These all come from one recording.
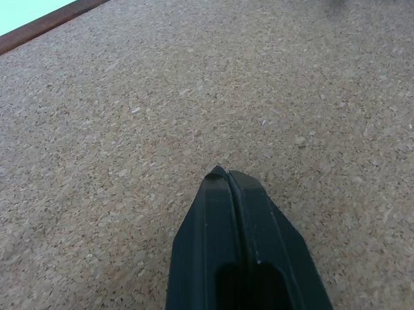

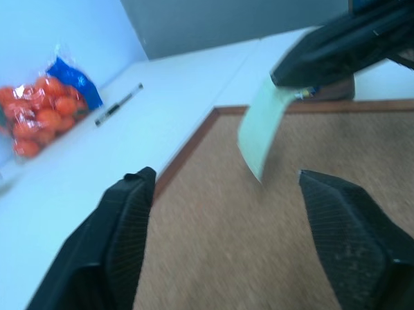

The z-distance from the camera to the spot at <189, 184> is 0.266 m.
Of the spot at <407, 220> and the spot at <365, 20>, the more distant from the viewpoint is the spot at <407, 220>.
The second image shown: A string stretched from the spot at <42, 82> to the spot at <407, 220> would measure 0.599 m.
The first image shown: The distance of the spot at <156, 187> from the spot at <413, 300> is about 0.091 m.
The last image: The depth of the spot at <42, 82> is 0.527 m.
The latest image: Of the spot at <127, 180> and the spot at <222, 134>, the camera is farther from the spot at <222, 134>.
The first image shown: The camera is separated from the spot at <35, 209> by 0.105 m.
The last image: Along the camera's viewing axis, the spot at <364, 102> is 0.266 m out.
